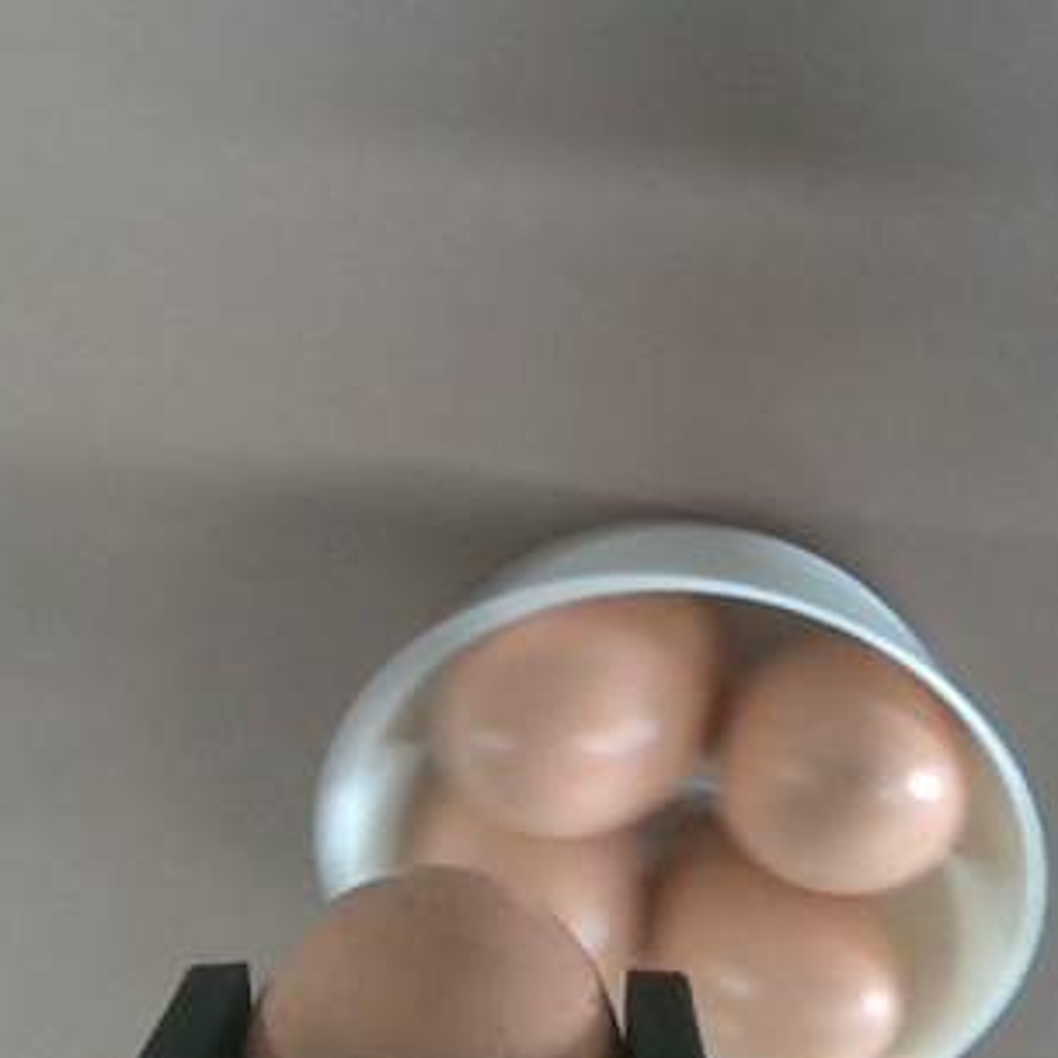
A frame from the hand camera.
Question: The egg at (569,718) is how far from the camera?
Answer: The egg at (569,718) sits about 0.212 meters away.

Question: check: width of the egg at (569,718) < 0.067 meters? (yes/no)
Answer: yes

